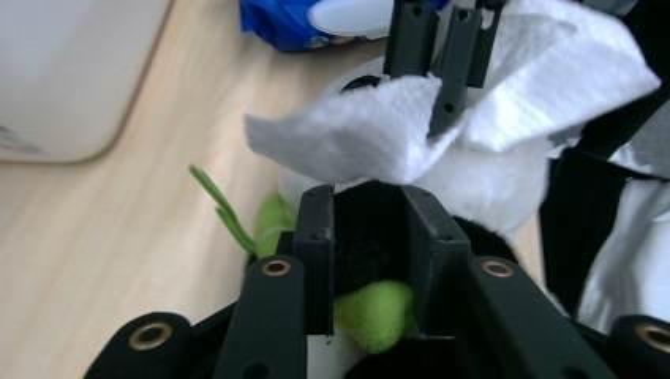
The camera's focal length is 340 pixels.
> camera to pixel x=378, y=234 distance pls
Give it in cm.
Its depth is about 9.6 cm.
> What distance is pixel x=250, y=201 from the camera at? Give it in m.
Close to 0.248 m.
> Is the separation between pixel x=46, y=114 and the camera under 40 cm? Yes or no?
yes
